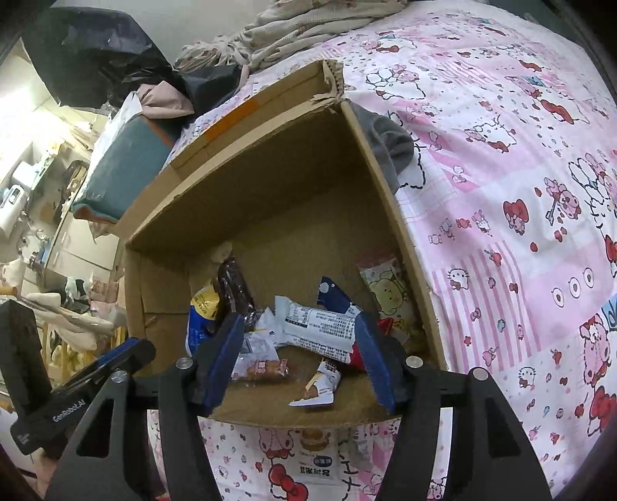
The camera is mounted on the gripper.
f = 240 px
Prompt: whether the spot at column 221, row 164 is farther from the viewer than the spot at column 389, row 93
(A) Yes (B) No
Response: B

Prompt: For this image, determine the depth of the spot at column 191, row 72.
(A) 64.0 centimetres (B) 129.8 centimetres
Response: A

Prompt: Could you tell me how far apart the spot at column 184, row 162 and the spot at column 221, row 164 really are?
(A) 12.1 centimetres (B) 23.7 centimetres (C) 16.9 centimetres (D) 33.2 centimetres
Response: B

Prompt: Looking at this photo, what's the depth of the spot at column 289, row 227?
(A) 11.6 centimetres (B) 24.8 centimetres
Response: B

